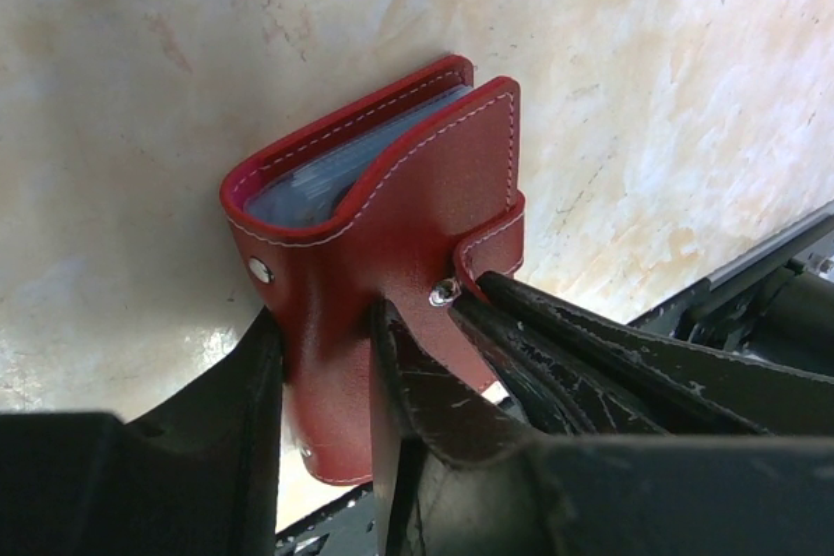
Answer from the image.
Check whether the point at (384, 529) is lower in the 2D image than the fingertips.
Yes.
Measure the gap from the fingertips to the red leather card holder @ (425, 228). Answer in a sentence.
The distance separating the red leather card holder from the fingertips is 3.2 centimetres.
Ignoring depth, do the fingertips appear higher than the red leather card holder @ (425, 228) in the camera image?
No.
